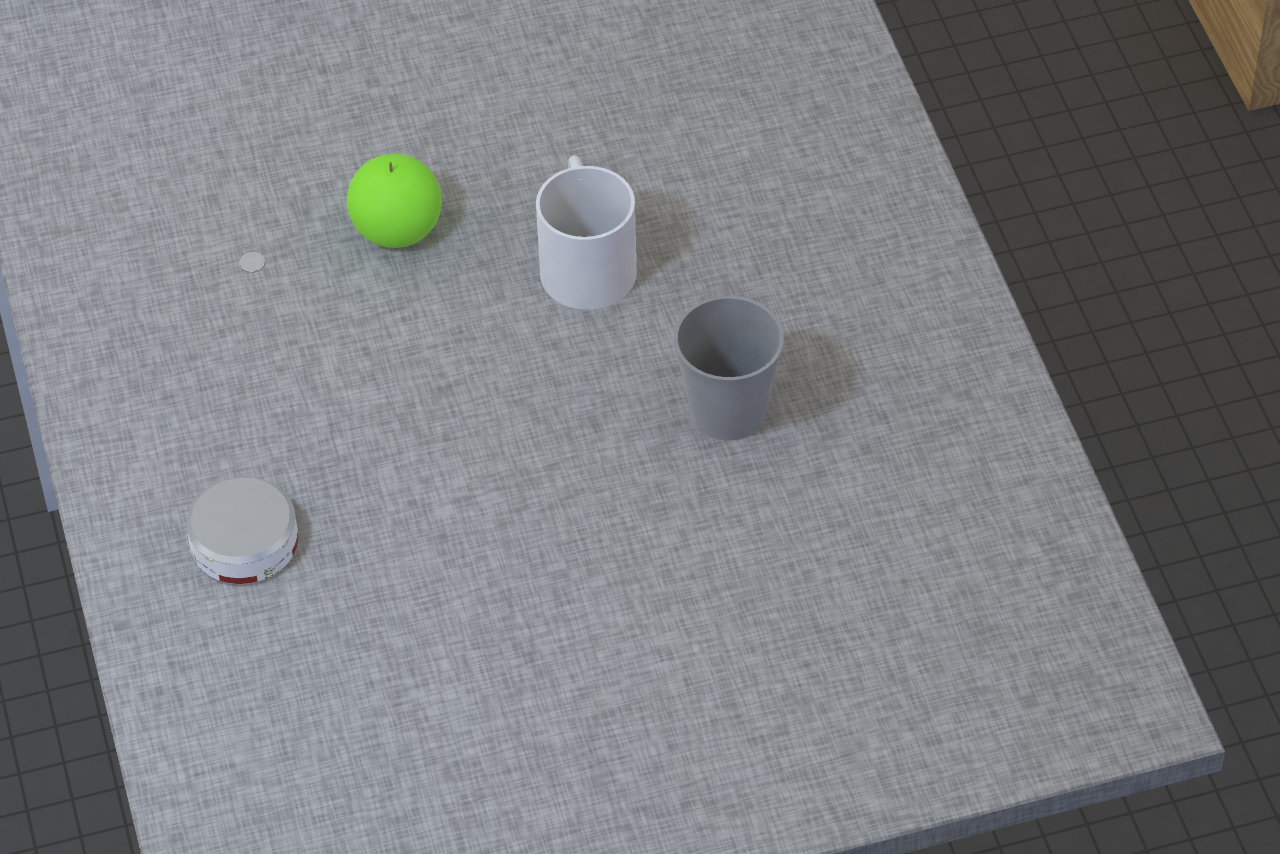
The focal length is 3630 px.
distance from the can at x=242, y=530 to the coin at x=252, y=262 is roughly 1 ft
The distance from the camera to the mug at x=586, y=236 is 10 ft.
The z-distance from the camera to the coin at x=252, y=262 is 10 ft.
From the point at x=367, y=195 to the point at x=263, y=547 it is 1 ft.
